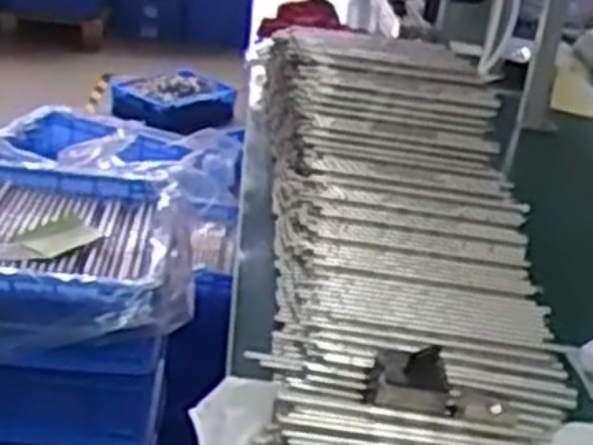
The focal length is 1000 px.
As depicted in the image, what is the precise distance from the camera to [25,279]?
103.6cm

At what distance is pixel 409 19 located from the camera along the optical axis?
208.8 centimetres

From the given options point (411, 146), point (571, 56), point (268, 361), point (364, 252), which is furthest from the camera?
point (571, 56)

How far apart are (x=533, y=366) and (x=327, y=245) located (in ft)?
0.76

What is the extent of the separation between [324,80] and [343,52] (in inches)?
3.26

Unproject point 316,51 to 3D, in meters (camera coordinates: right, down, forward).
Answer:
(0.024, -0.213, 1.258)

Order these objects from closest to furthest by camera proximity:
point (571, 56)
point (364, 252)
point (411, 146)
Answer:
1. point (364, 252)
2. point (411, 146)
3. point (571, 56)

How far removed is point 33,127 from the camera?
221.3cm

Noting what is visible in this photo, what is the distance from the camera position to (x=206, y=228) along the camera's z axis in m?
1.84

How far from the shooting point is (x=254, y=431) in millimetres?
792

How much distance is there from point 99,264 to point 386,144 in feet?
1.14

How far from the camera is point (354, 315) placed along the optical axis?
0.92 metres

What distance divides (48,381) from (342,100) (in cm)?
45.8

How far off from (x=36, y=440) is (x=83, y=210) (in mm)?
296

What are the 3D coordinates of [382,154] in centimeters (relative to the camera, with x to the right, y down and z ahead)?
(9.4, -7.5, 112.0)

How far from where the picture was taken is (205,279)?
1.71 metres

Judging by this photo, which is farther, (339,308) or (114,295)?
(114,295)

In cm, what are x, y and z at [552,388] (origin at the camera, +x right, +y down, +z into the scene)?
(21.6, 14.0, 86.5)

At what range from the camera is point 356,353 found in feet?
2.77

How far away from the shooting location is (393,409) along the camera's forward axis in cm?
77.2

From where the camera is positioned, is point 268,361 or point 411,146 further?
point 411,146

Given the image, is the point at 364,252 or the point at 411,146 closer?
the point at 364,252

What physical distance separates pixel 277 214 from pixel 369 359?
35.1 centimetres
